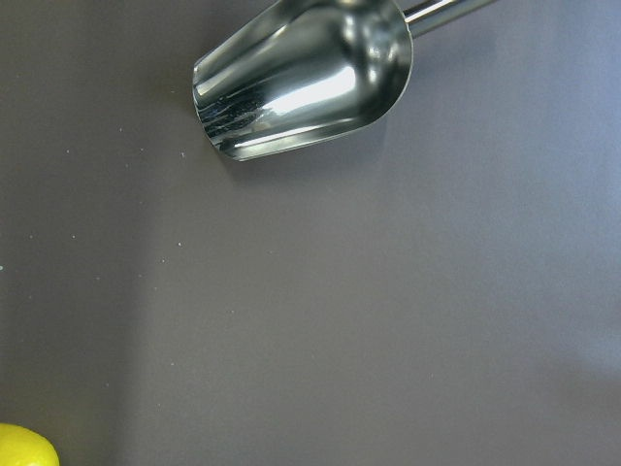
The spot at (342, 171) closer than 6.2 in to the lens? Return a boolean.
false
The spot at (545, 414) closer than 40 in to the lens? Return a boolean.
true
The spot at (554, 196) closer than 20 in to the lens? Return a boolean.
true
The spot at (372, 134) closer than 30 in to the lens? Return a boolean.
true
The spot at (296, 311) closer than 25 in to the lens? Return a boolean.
true
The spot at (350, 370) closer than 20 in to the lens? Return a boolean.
true
